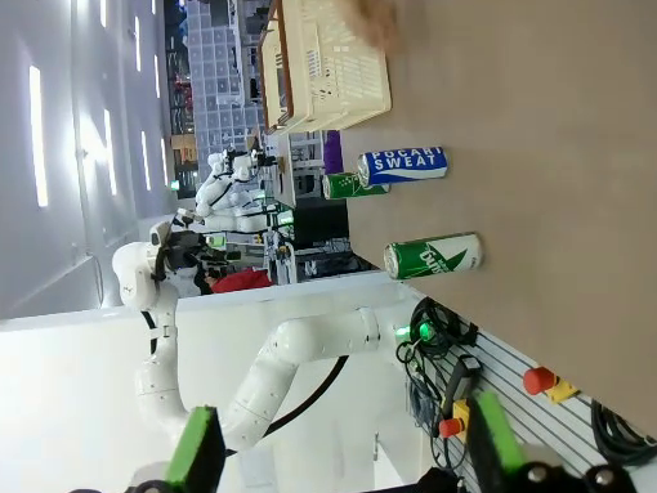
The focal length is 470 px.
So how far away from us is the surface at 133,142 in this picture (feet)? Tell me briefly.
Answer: 17.6 feet, roughly.
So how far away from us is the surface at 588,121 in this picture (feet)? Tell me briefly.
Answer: 1.3 feet, roughly.
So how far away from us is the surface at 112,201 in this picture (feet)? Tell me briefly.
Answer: 14.6 feet, roughly.
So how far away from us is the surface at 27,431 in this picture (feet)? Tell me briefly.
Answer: 6.0 feet, roughly.
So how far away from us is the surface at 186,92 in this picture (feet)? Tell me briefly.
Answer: 21.4 feet, roughly.
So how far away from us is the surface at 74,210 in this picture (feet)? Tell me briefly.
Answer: 11.4 feet, roughly.
